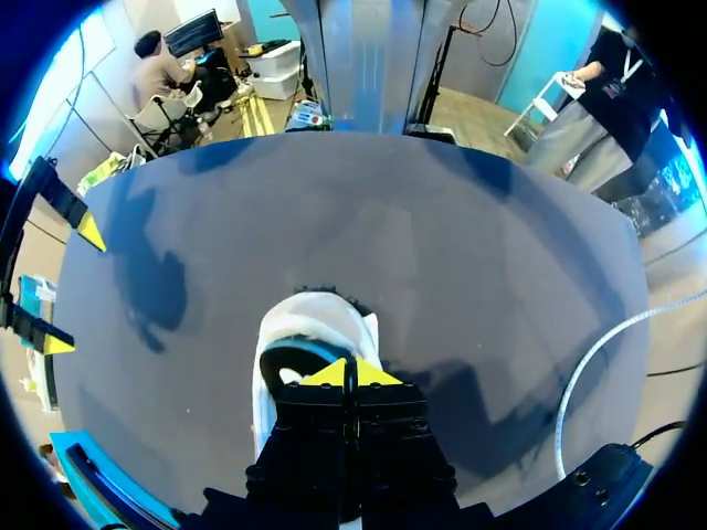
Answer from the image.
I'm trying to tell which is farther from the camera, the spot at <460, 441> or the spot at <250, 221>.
the spot at <250, 221>
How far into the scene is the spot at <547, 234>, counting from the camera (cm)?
roughly 24.7 cm
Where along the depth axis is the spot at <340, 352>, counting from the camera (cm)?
roughly 11.0 cm
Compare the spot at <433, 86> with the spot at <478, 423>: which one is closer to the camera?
the spot at <478, 423>
